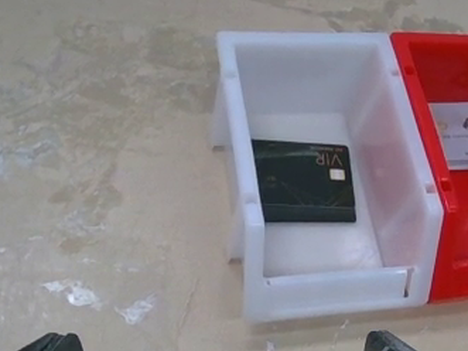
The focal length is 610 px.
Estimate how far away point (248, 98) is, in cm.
43.6
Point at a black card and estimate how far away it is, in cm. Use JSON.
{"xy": [303, 170], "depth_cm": 44.2}
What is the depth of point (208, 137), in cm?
45.0
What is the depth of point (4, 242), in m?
0.390
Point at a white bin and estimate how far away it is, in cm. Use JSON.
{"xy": [311, 89], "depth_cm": 43.9}
